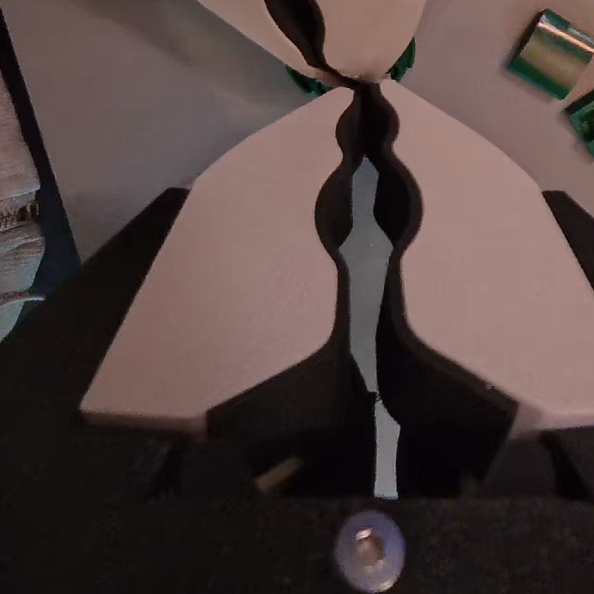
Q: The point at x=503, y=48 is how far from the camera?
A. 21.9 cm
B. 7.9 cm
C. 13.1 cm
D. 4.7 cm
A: C. 13.1 cm
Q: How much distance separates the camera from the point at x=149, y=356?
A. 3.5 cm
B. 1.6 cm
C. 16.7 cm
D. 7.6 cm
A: D. 7.6 cm
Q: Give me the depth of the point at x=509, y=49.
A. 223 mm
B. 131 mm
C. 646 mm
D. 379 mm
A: B. 131 mm
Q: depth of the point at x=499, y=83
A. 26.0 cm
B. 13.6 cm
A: B. 13.6 cm
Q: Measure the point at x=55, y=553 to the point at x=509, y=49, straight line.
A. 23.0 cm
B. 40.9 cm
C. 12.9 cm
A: C. 12.9 cm
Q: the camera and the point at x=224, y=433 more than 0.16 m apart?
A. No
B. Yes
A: A. No
